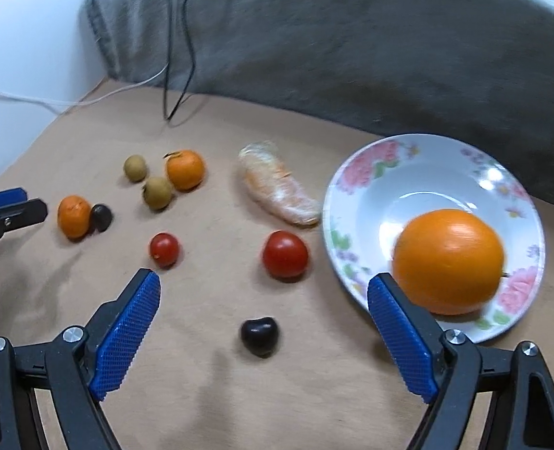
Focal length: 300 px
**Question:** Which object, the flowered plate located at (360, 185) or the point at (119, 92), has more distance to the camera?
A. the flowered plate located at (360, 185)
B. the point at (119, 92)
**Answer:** B

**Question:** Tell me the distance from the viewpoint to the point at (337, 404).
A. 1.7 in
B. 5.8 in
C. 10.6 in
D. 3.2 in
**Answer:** B

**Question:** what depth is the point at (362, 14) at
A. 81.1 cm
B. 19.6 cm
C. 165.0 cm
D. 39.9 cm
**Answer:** B

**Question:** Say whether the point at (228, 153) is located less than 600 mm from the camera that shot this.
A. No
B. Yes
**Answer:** B

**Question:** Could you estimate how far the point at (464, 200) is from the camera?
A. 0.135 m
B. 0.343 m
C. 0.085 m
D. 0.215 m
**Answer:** D

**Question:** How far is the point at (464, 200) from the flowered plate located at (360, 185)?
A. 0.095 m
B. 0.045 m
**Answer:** A

